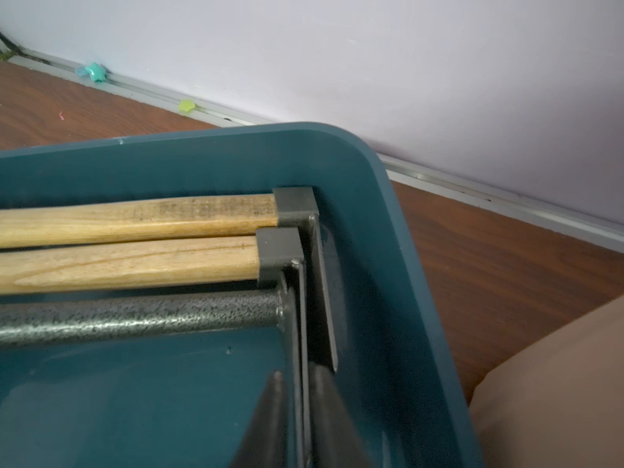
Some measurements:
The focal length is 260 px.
is it lined up with the small hoe at pixel x=84, y=320 within 0.05 metres or not
(Y/N)
N
Relative to the gripper, where exactly is the storage box at pixel x=186, y=162: left/right, above/below, ahead/behind?
0.080 metres left, 0.048 metres up and 0.129 metres forward
What's the depth of the small hoe at pixel x=84, y=320 in this frame?
0.145 metres
